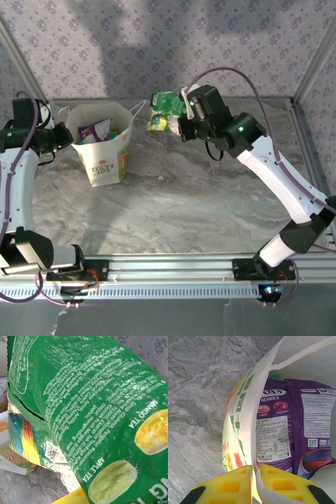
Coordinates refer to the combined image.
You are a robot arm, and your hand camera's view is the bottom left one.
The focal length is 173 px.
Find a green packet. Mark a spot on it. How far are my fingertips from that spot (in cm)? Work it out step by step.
Where the fingertips would meet: pixel (107, 494), depth ≈ 9.3 cm
Green packet: pixel (96, 412), depth ≈ 6.6 cm
Ahead = object depth - fingertip depth = 6.6 - 9.3 = -2.7 cm
Right of the fingertips ≈ -0.4 cm
Down from the fingertips ≈ -4.2 cm
Distance = √(ahead² + right² + down²) = √((-2.7)² + (-0.4)² + (-4.2)²) = 5.0 cm
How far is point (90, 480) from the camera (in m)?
0.063
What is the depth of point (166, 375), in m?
0.562
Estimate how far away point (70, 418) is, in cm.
6.9
